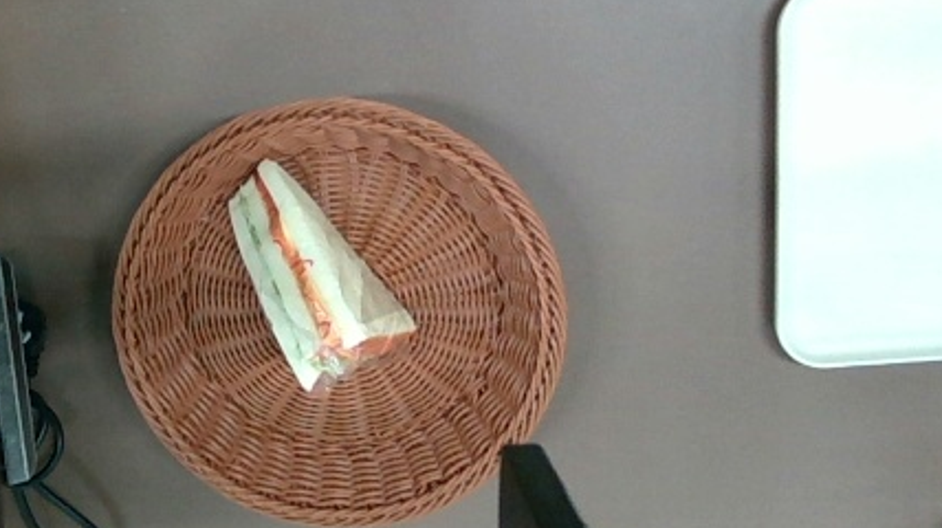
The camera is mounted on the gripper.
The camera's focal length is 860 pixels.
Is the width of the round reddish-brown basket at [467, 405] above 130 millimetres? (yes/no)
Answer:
Yes.
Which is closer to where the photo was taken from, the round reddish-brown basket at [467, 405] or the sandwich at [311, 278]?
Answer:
The sandwich.
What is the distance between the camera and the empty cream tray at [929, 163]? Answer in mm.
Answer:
About 561 millimetres.
